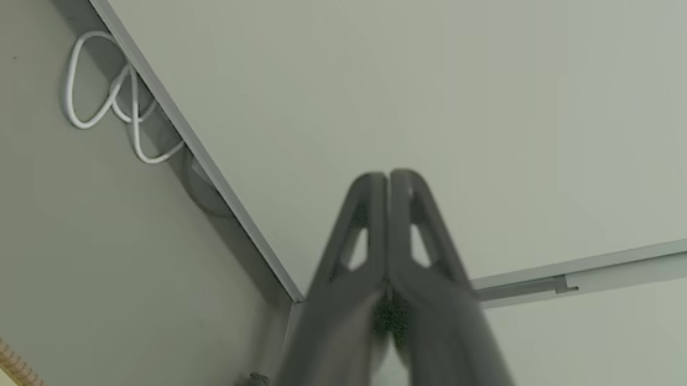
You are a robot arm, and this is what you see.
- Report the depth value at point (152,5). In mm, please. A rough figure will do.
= 704
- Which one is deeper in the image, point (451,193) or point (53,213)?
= point (451,193)
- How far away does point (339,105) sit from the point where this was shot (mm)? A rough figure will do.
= 749
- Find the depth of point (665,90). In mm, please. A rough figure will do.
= 664
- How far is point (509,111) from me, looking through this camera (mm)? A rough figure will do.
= 715
